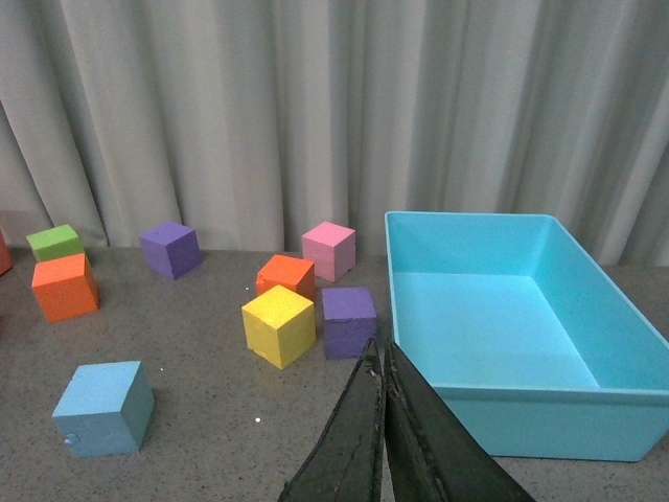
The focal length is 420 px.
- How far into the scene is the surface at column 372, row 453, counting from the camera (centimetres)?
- 6.5 cm
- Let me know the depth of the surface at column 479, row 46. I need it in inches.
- 22.7 in
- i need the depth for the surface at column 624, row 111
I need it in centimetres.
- 59.7 cm
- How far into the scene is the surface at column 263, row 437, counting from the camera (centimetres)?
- 39.4 cm
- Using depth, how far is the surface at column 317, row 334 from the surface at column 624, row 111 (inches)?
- 21.4 in
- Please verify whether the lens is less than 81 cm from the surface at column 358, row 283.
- Yep
